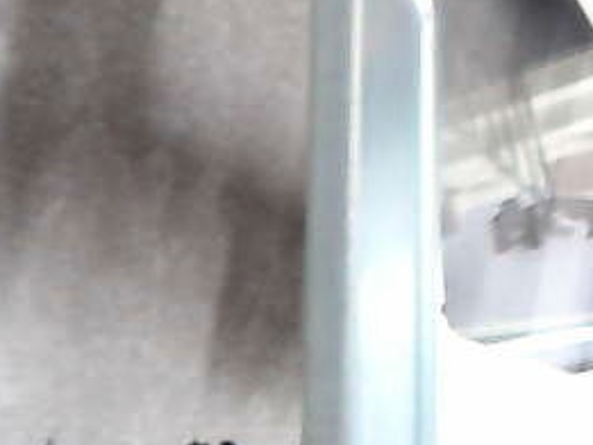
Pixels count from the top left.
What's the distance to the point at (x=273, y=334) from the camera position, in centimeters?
24.9 cm
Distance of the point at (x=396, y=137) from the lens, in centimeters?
14.6 cm
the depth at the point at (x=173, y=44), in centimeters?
20.3 cm
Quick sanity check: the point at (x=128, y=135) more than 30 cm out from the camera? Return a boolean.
false
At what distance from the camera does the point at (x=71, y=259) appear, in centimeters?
18.3 cm
